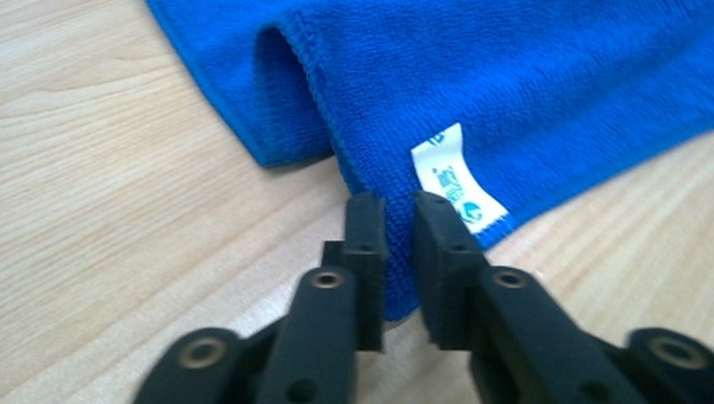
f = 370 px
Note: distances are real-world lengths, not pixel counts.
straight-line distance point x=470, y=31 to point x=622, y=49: 5.9 centimetres
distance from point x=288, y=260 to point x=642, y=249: 11.1 centimetres
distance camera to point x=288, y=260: 11.2 centimetres
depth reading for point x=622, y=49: 14.1 centimetres
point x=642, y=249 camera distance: 11.4 centimetres
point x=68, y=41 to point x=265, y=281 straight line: 14.3 centimetres
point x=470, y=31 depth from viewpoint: 14.1 centimetres
